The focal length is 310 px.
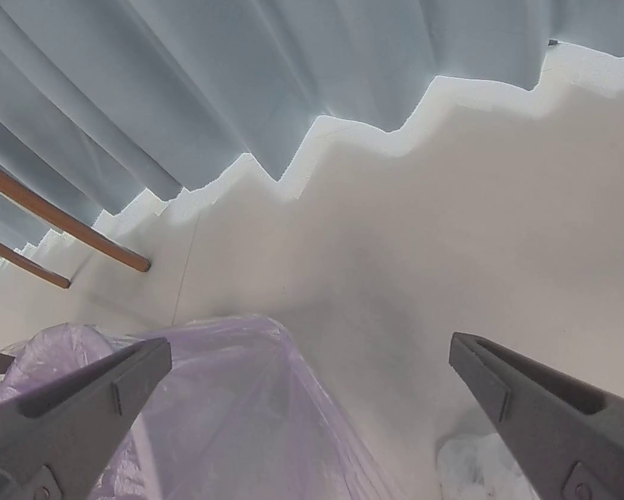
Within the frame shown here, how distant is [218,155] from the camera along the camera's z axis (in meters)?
0.52

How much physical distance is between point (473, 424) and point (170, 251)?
53.5cm

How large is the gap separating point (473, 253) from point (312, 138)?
1.119ft

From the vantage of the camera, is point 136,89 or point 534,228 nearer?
point 534,228

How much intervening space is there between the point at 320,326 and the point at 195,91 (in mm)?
401

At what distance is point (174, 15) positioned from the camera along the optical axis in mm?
260

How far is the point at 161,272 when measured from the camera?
0.54 meters

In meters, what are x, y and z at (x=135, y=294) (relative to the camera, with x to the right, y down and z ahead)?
(-0.333, 0.094, 0.545)

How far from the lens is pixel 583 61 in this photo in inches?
12.97

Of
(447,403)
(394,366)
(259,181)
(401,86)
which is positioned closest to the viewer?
(447,403)

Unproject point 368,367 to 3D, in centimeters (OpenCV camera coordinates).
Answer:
(5.9, 12.4, 32.1)

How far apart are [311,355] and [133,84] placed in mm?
445

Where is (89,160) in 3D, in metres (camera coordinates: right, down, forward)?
(-0.459, -0.164, 0.528)

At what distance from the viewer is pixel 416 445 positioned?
0.27 m

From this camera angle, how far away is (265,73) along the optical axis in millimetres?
387

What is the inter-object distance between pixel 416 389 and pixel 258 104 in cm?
39.5

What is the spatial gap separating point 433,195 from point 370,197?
8.7 cm

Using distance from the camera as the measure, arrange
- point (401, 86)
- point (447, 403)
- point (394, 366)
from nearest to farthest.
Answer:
point (447, 403), point (394, 366), point (401, 86)

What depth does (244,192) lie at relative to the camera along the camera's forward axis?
538mm

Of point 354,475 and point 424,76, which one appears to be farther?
point 424,76

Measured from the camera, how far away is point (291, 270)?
0.42m

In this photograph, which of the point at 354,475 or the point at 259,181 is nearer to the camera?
the point at 354,475

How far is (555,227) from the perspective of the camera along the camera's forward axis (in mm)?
284
